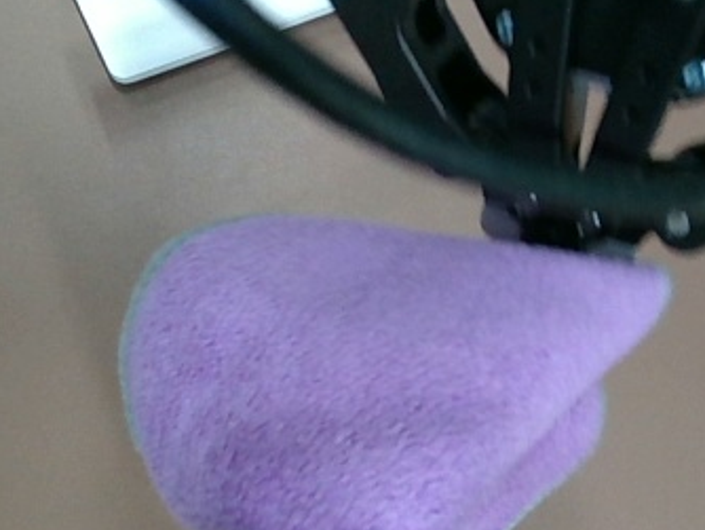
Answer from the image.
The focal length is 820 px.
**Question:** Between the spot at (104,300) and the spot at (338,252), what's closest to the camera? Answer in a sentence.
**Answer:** In this photo, of the spot at (104,300) and the spot at (338,252), the one closer to the camera is the spot at (338,252).

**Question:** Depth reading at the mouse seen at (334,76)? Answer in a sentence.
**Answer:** I can't spot any mouse.

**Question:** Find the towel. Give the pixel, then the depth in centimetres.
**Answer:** (378,412), 13.5 cm

